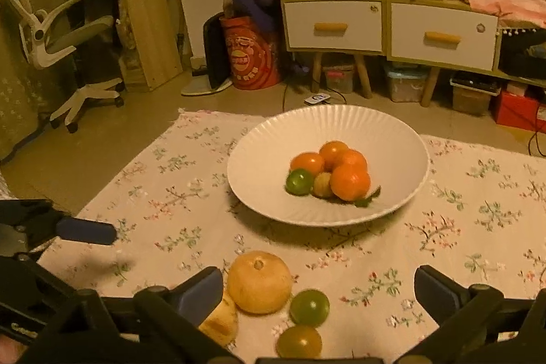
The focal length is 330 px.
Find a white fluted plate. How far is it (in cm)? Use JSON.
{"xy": [395, 151], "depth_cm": 35.8}
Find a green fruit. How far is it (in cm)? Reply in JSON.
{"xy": [310, 307], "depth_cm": 23.2}
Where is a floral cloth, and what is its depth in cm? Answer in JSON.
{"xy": [521, 224], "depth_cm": 28.8}
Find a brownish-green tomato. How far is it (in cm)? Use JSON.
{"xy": [300, 341], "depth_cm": 20.8}
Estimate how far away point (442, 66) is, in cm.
100.5
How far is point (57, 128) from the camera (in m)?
1.49
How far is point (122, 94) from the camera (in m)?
1.65
